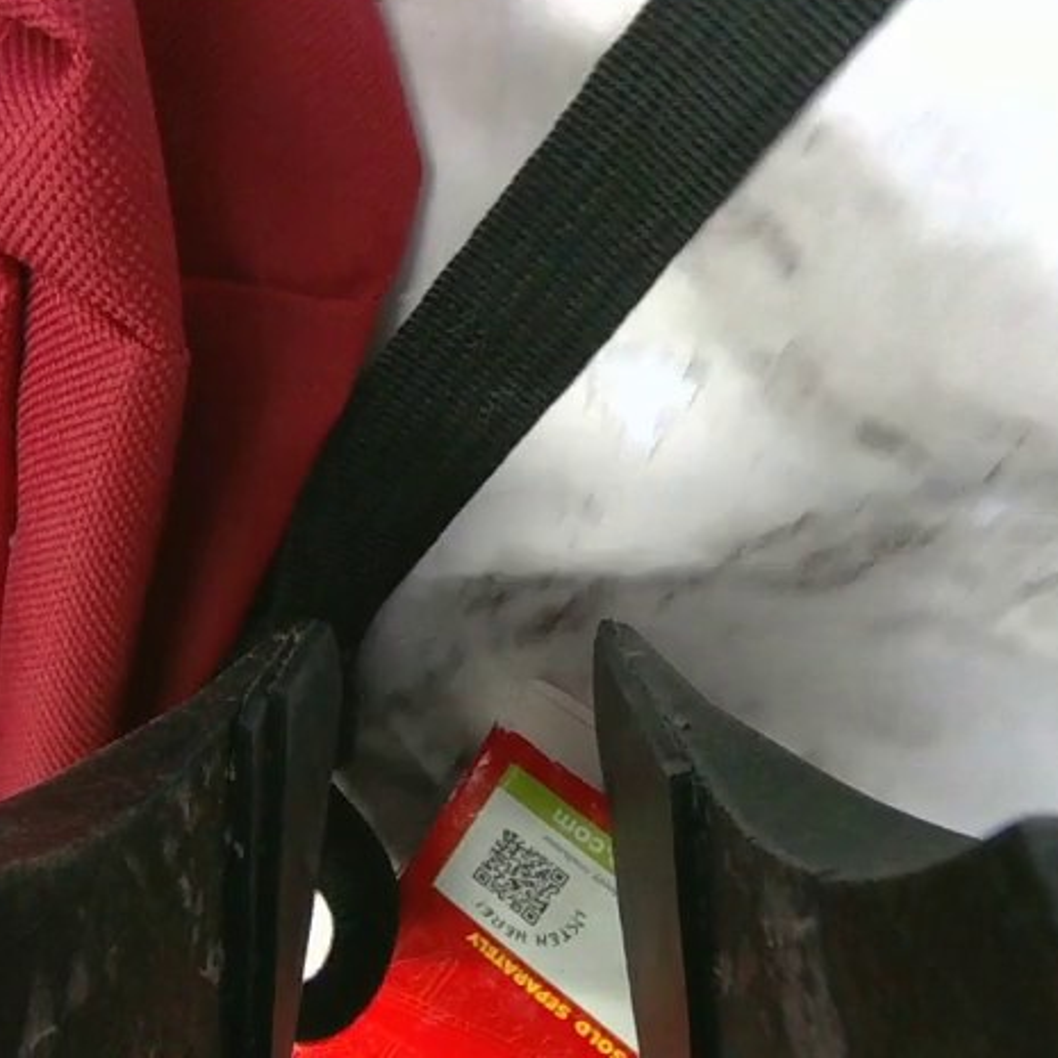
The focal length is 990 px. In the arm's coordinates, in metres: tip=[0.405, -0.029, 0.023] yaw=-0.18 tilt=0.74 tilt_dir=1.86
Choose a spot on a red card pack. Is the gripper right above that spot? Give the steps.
Red card pack: pixel (508, 968)
Going straight down, the gripper lands at: (490, 620)
Offset right in the picture ≈ 0.009 m
Offset up in the picture ≈ -0.052 m
Picture right, in the arm's axes = (cos(yaw), sin(yaw)) = (cos(-0.18), sin(-0.18)) = (0.984, -0.179)
Picture up, in the arm's axes = (-sin(yaw), cos(yaw)) = (0.179, 0.984)
Move = offset right × picture right + offset up × picture up = 0.009 × (0.984, -0.179) + (-0.052) × (0.179, 0.984) = (0.000, -0.053) m
New position = tip + move = (0.405, -0.029) + (0.000, -0.053) = (0.405, -0.082) m
Distance to move = √(0.000² + (-0.053)²) = 0.053 m
Lined up (within 0.02 m)? 0.053 ≥ 0.02, so no
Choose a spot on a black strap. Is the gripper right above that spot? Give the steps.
Black strap: pixel (742, 35)
Going straight down, the gripper lands at: (490, 620)
Offset right in the picture ≈ 0.037 m
Offset up in the picture ≈ 0.083 m
Picture right, in the arm's axes = (cos(yaw), sin(yaw)) = (cos(-0.18), sin(-0.18)) = (0.984, -0.179)
Picture up, in the arm's axes = (-sin(yaw), cos(yaw)) = (0.179, 0.984)
Move = offset right × picture right + offset up × picture up = 0.037 × (0.984, -0.179) + 0.083 × (0.179, 0.984) = (0.051, 0.075) m
New position = tip + move = (0.405, -0.029) + (0.051, 0.075) = (0.456, 0.046) m
Distance to move = √(0.051² + 0.075²) = 0.091 m
Lined up (within 0.02 m)? 0.091 ≥ 0.02, so no
